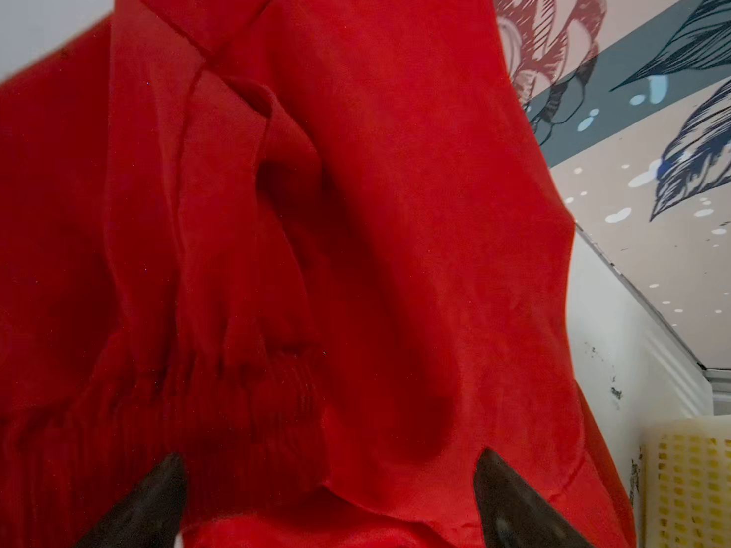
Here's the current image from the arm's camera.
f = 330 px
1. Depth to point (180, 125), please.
112 mm.
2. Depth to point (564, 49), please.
325 mm.
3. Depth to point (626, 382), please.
446 mm.
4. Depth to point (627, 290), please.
493 mm.
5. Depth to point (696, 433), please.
403 mm.
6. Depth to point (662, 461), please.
416 mm.
